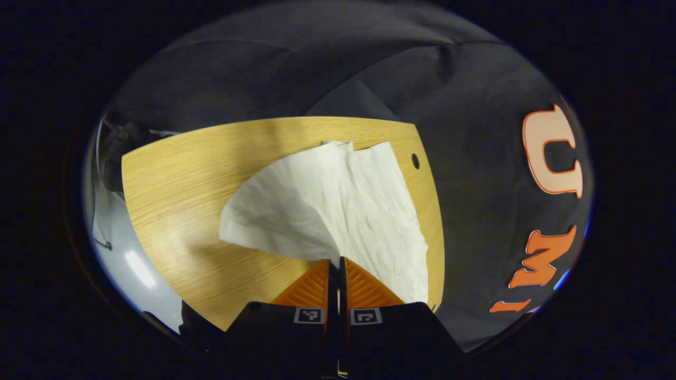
direct distance the spot at pixel <447, 194>–the white trousers near <338, 206> - 512 millimeters
farther object (the white trousers near <338, 206> | the spot at pixel <344, 78>) - The spot at pixel <344, 78>
depth to the spot at pixel <387, 189> - 352 millimeters
distance from camera to the spot at pixel <368, 105> - 538 millimeters
closest between the spot at pixel <460, 257> and the spot at pixel <419, 189> - The spot at pixel <419, 189>
the spot at pixel <358, 209> depth from viewpoint - 287 millimeters
